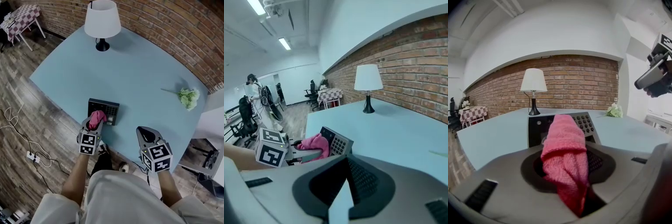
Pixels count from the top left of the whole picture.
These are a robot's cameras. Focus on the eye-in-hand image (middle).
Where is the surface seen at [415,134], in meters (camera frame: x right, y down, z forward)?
(0.401, 0.120, 0.308)

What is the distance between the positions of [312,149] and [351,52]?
52.54 inches

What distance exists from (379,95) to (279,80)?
4.914 meters

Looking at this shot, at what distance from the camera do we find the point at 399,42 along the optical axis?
1.440ft

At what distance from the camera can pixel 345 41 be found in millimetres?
1013

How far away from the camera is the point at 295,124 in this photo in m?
2.356

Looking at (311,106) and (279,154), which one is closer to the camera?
(279,154)

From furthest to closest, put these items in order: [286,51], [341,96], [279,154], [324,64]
[286,51]
[324,64]
[341,96]
[279,154]

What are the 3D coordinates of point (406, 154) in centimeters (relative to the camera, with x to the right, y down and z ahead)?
(27.4, 17.2, 24.2)

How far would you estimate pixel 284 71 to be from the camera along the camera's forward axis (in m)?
3.879

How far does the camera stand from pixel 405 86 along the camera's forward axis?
0.530 meters

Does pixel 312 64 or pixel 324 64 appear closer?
pixel 324 64

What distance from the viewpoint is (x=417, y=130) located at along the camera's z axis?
32.8cm

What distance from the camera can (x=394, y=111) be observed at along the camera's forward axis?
0.583 m

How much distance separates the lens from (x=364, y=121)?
1.800ft

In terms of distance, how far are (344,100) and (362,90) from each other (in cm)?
165.0

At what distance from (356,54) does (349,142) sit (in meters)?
1.291
